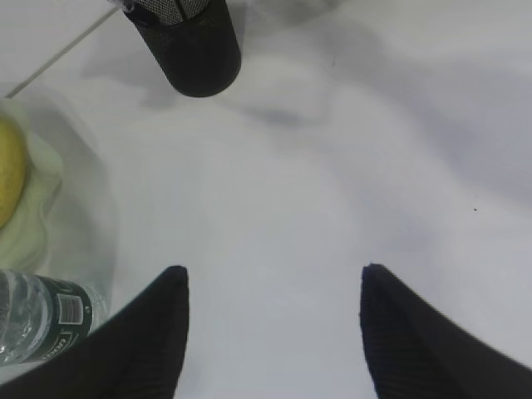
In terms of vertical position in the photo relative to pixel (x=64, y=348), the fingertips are further up.
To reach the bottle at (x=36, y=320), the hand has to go left.
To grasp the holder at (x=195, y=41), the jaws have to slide left.
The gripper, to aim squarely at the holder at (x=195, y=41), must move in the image up.
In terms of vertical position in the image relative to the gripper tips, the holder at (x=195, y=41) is further up.
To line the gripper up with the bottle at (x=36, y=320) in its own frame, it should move 147 mm left and 100 mm down.
